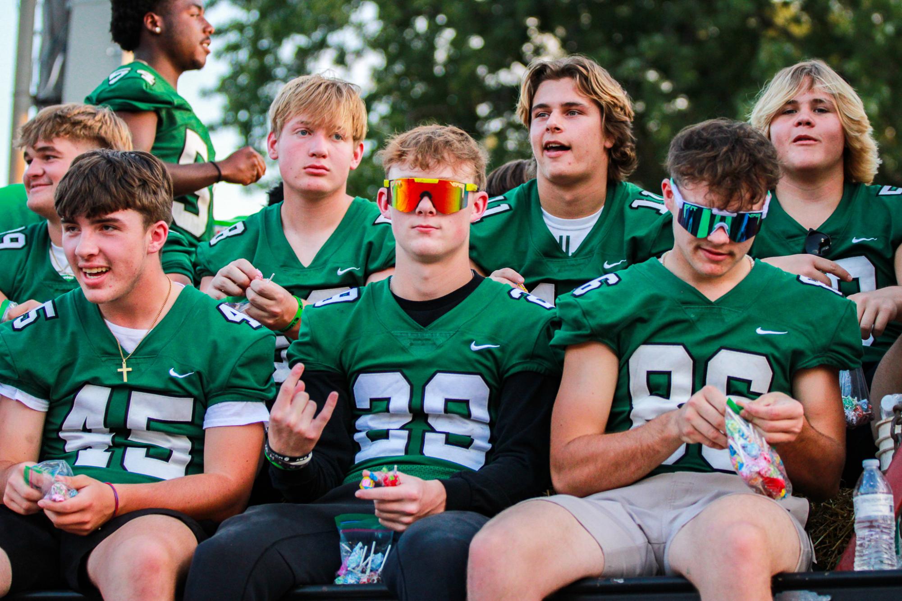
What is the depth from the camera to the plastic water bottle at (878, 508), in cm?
297.5
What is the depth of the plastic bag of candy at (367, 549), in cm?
314.8
